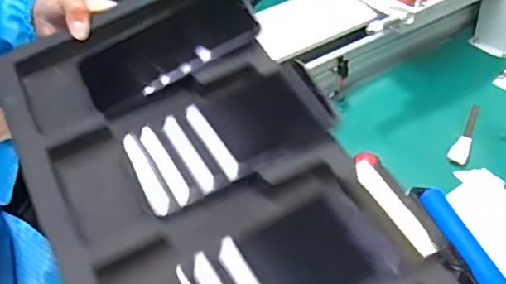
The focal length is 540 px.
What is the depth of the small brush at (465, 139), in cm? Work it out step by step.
Opposite edges: (476, 105), (456, 166)
Real size across the view ≈ 7.6 cm
Apparent size = √((476 − 456)² + (166 − 105)²) = 64 px
Distance = focal length × real size ÷ apparent size = 540 × 7.6 ÷ 64 = 64.1 cm
